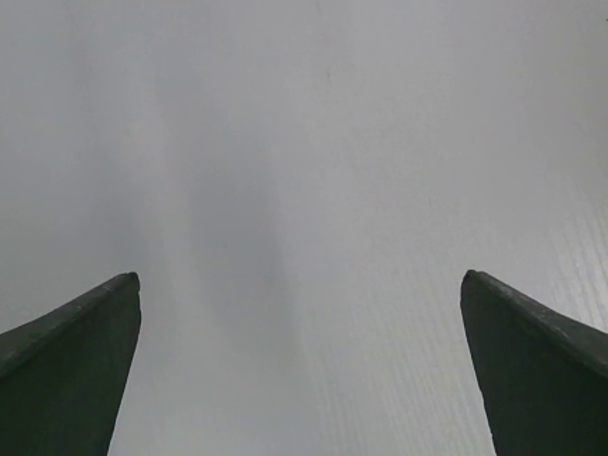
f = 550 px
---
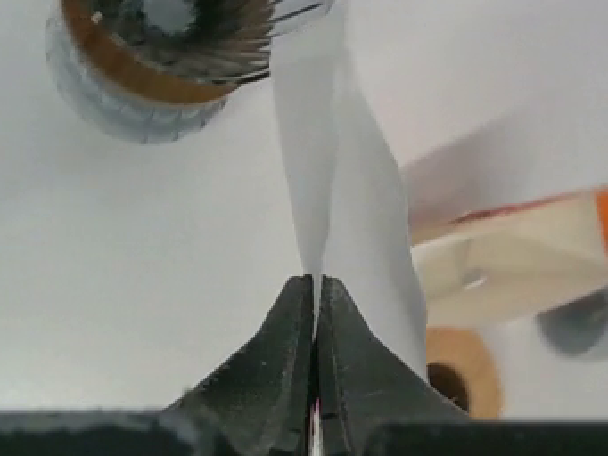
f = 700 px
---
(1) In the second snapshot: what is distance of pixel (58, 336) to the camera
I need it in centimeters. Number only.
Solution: 38.8
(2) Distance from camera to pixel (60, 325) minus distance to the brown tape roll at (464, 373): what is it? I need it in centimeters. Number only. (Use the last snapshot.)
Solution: -9.5
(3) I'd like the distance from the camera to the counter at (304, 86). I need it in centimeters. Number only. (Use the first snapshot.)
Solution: 29.7
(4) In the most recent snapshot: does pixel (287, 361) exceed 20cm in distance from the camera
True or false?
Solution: False
